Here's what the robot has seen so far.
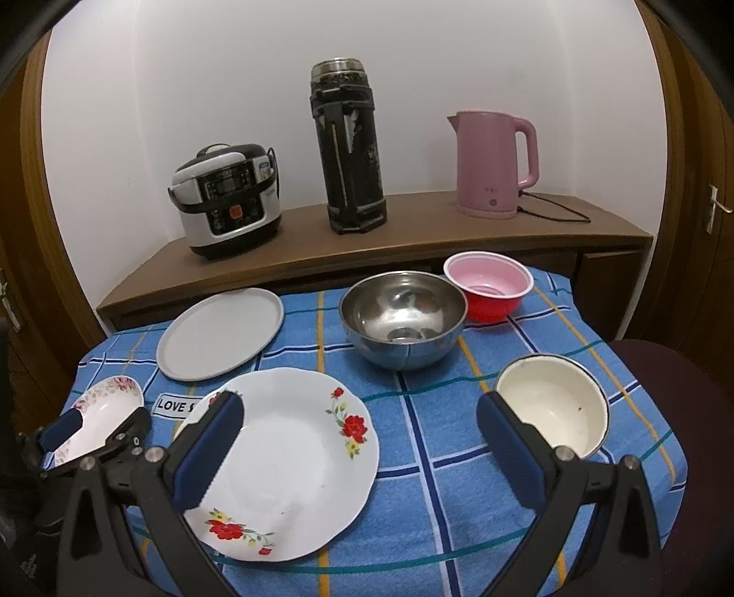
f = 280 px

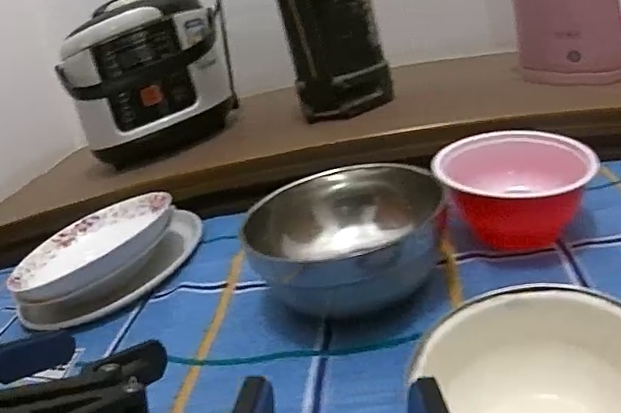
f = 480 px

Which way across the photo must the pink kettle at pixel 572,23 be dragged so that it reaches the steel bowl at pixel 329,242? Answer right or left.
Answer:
left
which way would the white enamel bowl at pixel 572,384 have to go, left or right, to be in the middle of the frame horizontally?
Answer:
left
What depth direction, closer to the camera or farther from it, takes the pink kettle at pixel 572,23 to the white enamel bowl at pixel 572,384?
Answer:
closer
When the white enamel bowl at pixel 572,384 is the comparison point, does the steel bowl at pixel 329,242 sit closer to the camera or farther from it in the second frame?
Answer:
farther
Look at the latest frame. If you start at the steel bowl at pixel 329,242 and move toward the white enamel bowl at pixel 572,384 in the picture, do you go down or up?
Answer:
down
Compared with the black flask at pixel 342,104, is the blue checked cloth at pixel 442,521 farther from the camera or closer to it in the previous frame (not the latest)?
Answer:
closer
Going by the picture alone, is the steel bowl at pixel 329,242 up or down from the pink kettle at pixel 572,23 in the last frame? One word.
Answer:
down
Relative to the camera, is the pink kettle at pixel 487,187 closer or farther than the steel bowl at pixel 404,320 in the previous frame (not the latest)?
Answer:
farther
